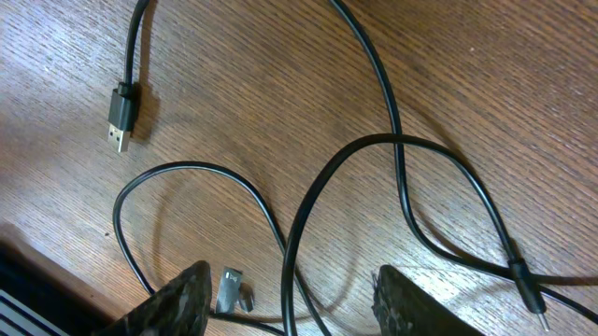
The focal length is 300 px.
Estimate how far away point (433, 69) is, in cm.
11.7
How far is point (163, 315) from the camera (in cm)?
6.3
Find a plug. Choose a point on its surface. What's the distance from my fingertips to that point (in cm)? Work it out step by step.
Where the fingertips would meet: pixel (295, 279), depth ≈ 9.5 cm
Plug: pixel (125, 97), depth ≈ 14.7 cm
Ahead = object depth - fingertip depth = 14.7 - 9.5 = 5.2 cm
Right of the fingertips ≈ -8.3 cm
Down from the fingertips ≈ -6.9 cm
Total distance = √(ahead² + right² + down²) = √(5.2² + (-8.3)² + (-6.9)²) = 12.0 cm
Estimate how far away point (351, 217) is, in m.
0.15
